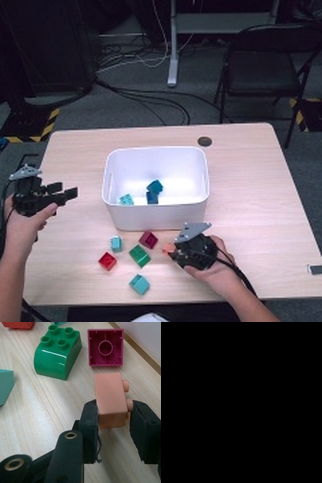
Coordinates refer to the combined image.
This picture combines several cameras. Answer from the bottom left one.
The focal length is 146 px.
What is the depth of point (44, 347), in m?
0.132
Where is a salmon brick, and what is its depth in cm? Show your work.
Position in the image: (111, 397)
Edges: (97, 401), (126, 398)
Apparent size = sqrt((126 - 97)**2 + (401 - 398)**2) = 29 px
Real size ~ 1.8 cm
Distance from the camera = focal length * real size / apparent size = 146 * 1.8 / 29 = 9.1 cm
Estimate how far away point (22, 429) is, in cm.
12.0
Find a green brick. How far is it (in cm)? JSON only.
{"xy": [57, 350], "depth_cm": 13.1}
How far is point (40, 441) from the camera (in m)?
0.115
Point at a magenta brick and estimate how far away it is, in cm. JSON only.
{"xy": [105, 347], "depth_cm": 13.7}
